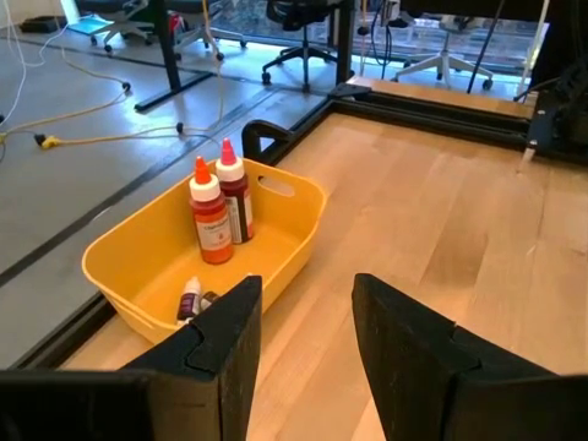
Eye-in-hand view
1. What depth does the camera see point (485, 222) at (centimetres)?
About 46.7 centimetres from the camera.
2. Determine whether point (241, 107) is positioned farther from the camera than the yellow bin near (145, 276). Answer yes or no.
yes
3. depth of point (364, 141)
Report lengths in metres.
0.614 metres, roughly.
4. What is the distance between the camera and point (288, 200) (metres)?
Close to 0.423 metres.
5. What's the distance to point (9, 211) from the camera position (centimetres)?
Point (9, 211) sits about 192.4 centimetres away.
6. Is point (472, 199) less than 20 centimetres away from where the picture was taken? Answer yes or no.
no
